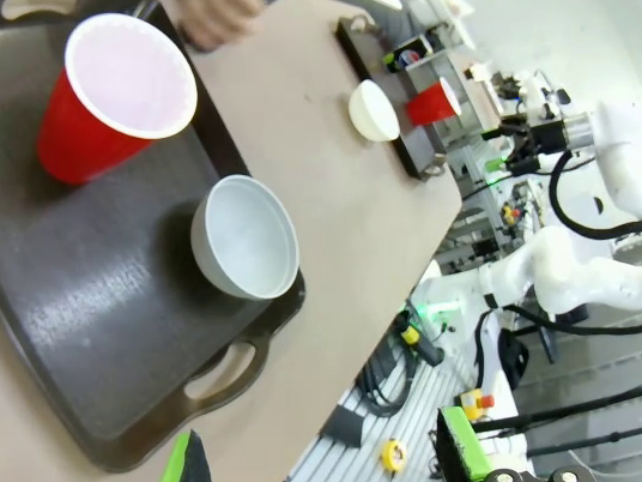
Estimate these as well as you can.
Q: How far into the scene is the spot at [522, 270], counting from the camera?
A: The spot at [522, 270] has a depth from the camera of 95.8 centimetres.
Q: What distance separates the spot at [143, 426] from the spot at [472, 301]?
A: The direct distance between the spot at [143, 426] and the spot at [472, 301] works out to 91.9 centimetres.
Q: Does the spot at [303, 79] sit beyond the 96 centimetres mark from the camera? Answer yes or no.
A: no
